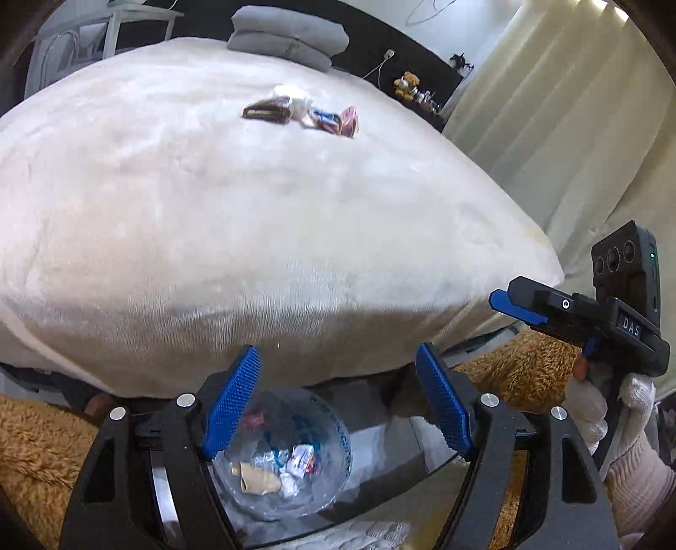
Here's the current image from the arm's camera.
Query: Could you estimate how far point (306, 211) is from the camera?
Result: 203 mm
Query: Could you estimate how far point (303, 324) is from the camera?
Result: 183 mm
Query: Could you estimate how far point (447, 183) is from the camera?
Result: 408 mm
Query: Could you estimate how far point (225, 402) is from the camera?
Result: 77 mm
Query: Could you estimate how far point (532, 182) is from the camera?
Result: 1080 mm
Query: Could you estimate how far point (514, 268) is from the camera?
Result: 378 mm
